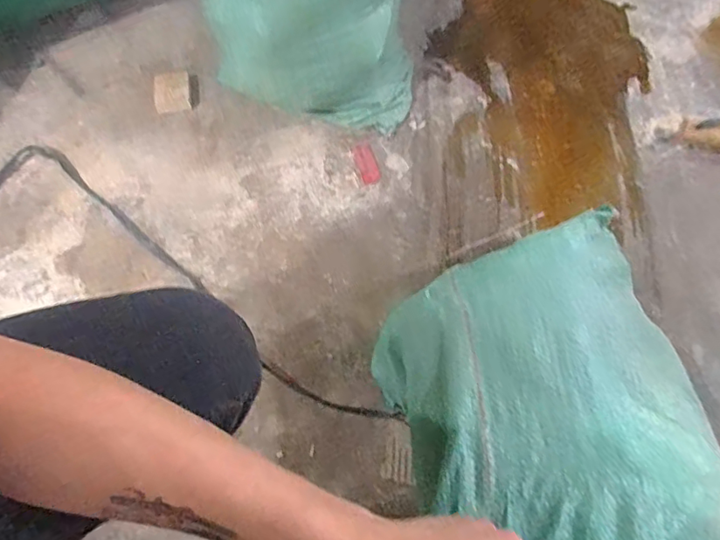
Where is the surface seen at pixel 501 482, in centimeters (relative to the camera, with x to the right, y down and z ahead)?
(13.3, 20.1, 50.6)

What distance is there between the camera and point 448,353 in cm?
55.1

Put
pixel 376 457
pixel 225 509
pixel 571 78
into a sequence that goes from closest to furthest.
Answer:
pixel 225 509 → pixel 376 457 → pixel 571 78

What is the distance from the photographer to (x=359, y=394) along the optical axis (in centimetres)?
67.4

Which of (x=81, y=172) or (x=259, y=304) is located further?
(x=81, y=172)

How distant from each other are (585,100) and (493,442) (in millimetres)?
632

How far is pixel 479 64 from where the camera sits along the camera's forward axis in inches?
36.59

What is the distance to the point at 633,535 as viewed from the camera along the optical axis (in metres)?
0.490

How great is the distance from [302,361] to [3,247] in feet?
1.625

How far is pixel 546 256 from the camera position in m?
0.604

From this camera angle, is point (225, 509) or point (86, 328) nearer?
point (225, 509)

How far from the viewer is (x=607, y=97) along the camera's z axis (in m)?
0.894

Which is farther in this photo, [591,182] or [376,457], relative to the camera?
[591,182]

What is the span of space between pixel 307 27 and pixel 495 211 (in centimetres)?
36.9

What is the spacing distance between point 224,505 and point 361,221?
546mm

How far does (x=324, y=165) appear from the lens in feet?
2.748

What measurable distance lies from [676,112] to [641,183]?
0.533 feet

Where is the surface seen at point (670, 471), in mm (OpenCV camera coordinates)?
(295, 192, 521)

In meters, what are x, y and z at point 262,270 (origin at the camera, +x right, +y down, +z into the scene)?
(-0.142, 0.001, 0.758)

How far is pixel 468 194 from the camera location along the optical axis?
80.5 centimetres

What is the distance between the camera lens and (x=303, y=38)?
693 millimetres

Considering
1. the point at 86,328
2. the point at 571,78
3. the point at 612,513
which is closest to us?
the point at 86,328

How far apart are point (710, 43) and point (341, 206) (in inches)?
27.97
